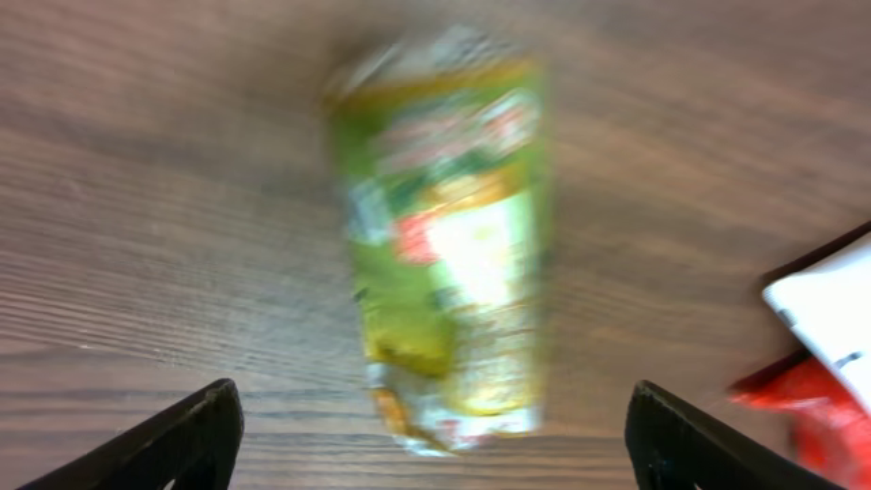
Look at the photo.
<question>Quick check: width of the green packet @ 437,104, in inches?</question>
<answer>It's about 3.0 in across.</answer>
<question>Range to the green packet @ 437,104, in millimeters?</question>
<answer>Estimated at 154 mm.</answer>
